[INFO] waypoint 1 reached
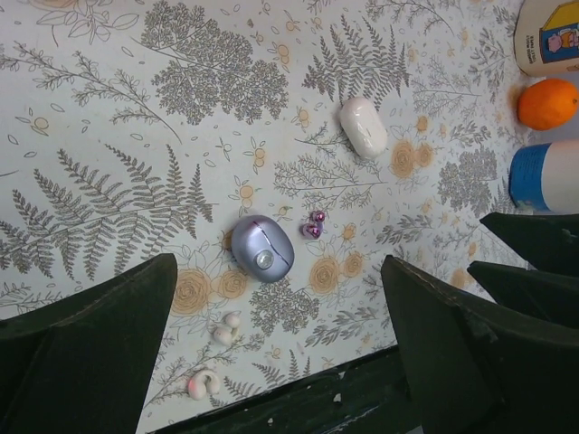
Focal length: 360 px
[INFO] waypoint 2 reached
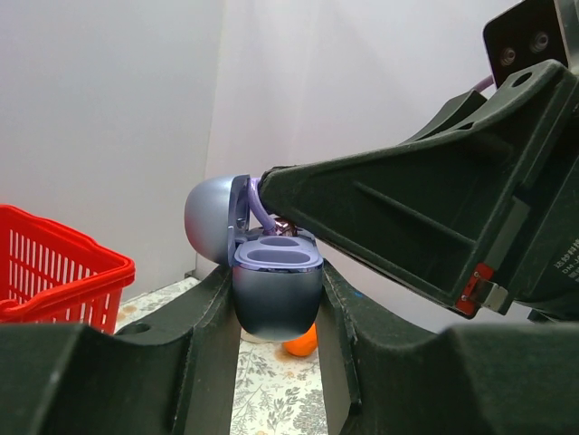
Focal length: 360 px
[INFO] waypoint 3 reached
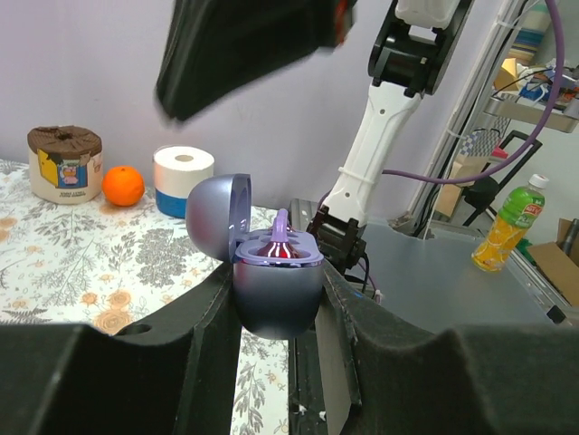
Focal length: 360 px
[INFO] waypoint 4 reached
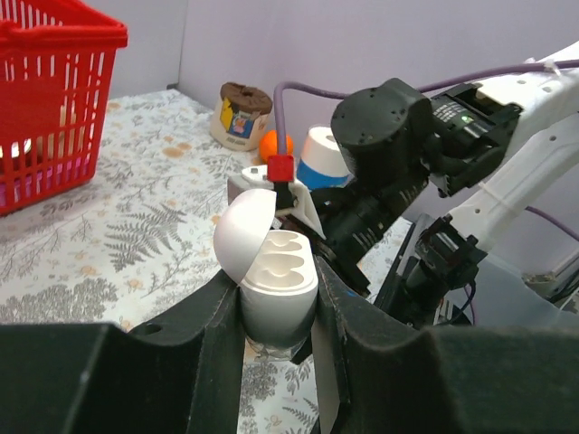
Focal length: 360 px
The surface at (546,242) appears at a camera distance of 72 cm.
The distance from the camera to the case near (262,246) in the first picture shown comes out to 30 cm.
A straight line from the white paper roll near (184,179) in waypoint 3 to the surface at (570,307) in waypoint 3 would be 78 cm long.
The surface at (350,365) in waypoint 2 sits 8 cm from the camera.
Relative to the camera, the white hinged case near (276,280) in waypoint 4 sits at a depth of 10 cm.
